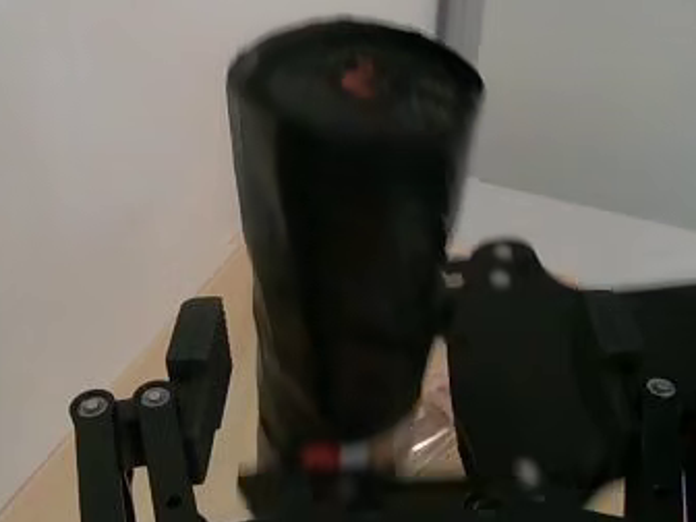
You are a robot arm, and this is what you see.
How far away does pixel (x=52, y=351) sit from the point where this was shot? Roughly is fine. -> Around 0.34 m.
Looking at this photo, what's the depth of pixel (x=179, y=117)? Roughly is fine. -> That's 0.38 m.
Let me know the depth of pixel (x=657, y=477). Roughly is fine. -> The camera is 0.14 m from pixel (x=657, y=477).
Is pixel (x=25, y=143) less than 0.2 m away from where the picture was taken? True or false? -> false
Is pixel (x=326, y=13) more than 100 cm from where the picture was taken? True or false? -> false
